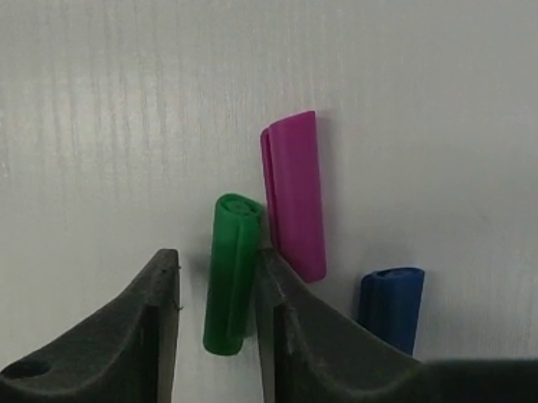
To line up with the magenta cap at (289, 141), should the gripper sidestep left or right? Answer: right
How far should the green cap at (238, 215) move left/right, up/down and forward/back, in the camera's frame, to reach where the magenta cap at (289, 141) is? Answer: 1.2 centimeters to the right; 1.7 centimeters up; 0.8 centimeters back
